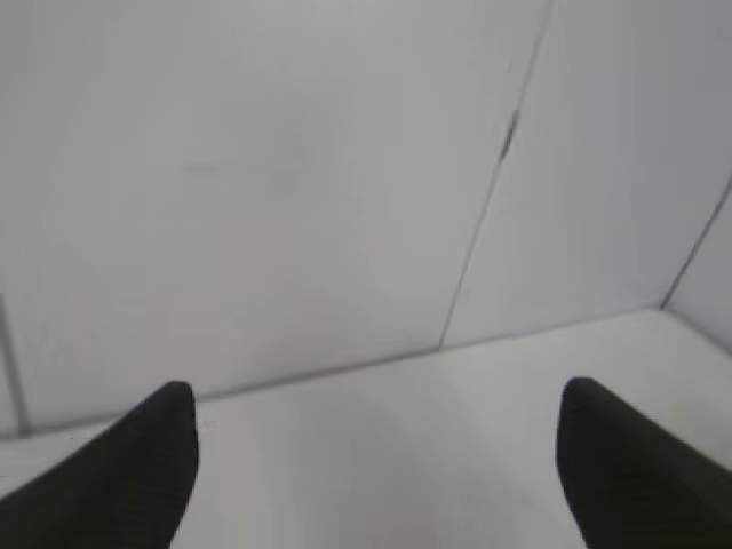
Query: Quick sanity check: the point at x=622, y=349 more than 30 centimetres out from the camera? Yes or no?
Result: yes
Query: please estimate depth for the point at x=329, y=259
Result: 48.2 centimetres
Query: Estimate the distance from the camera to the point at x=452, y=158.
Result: 47.7 centimetres
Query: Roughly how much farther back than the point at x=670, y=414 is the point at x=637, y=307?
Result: 16.7 centimetres
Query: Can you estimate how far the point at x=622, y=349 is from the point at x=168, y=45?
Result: 61.2 centimetres
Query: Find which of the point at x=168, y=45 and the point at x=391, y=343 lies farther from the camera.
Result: the point at x=391, y=343
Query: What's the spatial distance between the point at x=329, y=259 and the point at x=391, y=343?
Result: 15.4 centimetres
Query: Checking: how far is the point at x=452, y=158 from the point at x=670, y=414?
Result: 38.6 centimetres
